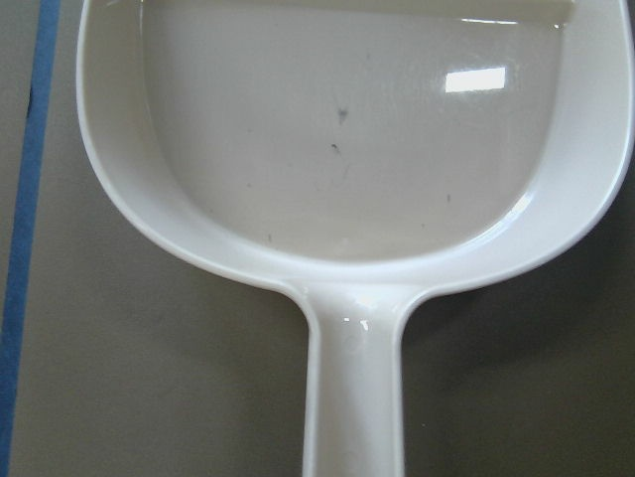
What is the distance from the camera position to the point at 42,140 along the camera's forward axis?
0.22 meters

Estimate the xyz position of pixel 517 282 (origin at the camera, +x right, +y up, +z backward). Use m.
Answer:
(0.093, -0.019, -0.216)

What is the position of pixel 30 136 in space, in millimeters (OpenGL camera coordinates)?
(-137, 50, -218)

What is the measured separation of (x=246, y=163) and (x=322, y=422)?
0.407ft

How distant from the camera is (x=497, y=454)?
20.7 centimetres

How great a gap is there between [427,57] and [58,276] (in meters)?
0.20

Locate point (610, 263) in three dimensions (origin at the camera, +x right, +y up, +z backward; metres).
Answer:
(0.139, -0.011, -0.218)

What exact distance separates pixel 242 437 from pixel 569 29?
0.25m

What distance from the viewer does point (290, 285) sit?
155 mm

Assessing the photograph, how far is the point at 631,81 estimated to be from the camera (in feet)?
0.62

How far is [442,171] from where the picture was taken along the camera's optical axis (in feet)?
0.71

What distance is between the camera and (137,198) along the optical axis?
186mm

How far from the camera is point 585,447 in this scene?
20.8cm

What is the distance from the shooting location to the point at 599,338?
0.21m

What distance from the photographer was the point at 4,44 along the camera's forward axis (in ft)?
0.73

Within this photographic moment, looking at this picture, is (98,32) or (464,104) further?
(464,104)

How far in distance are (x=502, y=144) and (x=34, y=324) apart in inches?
9.14

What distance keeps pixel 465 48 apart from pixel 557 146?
6.4 cm
